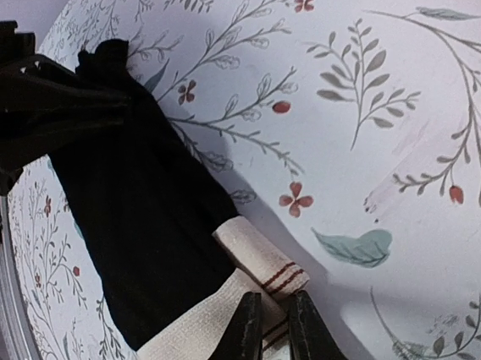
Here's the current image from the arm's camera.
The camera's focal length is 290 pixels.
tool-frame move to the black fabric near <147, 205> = 58 mm to the left, 14 mm up and 39 mm forward
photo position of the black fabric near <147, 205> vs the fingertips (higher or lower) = higher
